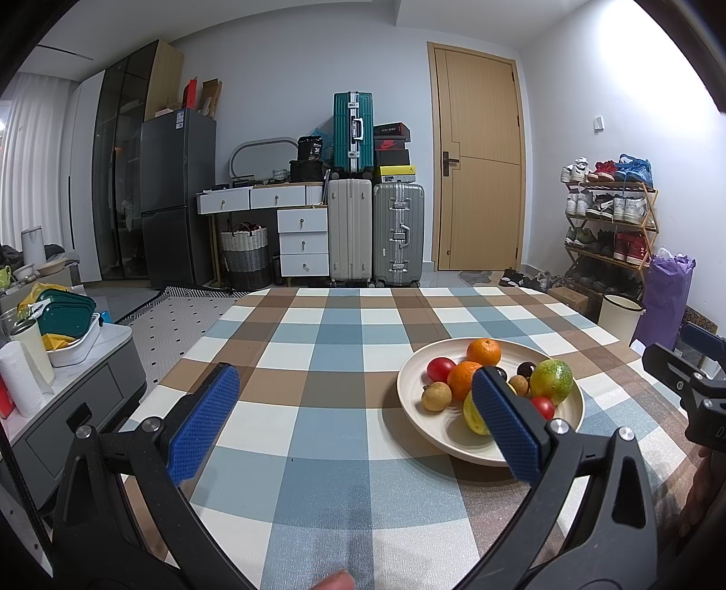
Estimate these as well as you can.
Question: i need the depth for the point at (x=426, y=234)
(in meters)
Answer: 2.831

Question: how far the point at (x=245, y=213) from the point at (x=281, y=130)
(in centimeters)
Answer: 93.4

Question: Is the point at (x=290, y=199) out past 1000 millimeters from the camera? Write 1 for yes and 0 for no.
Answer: 1

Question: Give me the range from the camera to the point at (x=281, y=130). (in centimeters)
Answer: 241.8

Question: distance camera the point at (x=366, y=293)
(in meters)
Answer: 0.695

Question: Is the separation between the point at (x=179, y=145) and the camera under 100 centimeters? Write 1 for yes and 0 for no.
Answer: 0

